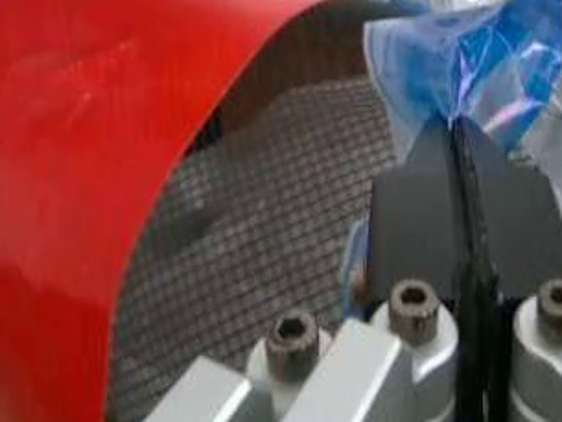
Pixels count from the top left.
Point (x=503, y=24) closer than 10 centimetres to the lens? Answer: No
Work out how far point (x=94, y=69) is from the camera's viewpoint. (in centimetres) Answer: 23.1 centimetres
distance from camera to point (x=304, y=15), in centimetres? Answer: 23.1 centimetres
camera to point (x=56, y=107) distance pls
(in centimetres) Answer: 23.1 centimetres
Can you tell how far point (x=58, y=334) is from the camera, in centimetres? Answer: 21.3 centimetres
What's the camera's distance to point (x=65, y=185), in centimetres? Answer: 21.6 centimetres
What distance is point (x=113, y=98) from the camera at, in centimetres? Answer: 22.1 centimetres
